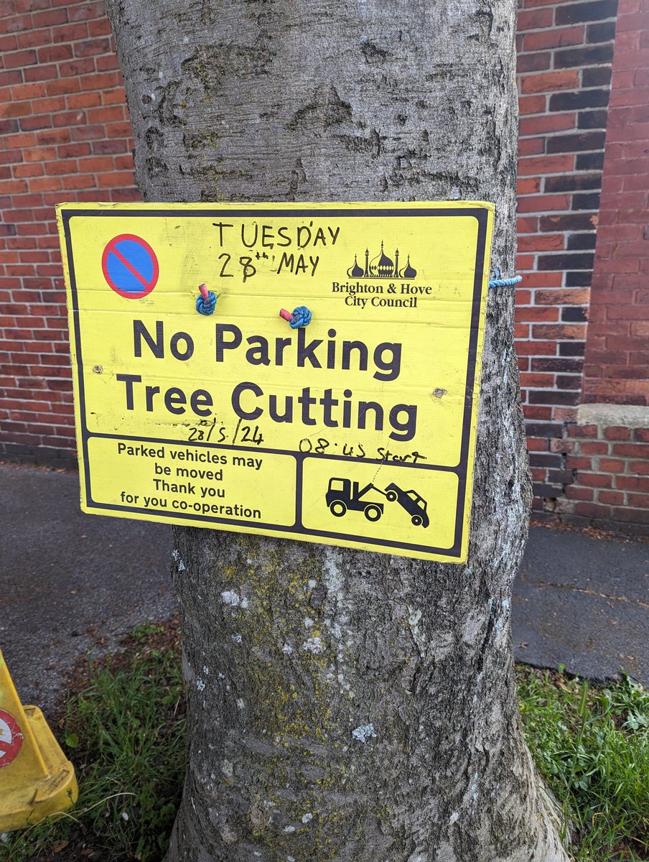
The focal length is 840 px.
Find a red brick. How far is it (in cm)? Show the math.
Pixel: (553, 38)
Edges: (523, 42), (584, 34)
Size in pixels = sqrt((584 - 523)**2 + (42 - 34)**2) = 62 px
Physical size ~ 21.2 cm
Distance from the camera = focal length * physical size / size in pixels = 840 * 21.2 / 62 = 287.2 cm
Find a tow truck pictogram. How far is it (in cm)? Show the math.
Pixel: (370, 508)
Edges: (327, 493), (426, 508)
Size in pixels = sqrt((426 - 327)**2 + (508 - 493)**2) = 100 px
Physical size ~ 15.7 cm
Distance from the camera = focal length * physical size / size in pixels = 840 * 15.7 / 100 = 131.9 cm
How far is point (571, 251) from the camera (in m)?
3.078
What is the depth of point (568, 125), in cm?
295.8
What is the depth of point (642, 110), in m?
2.956
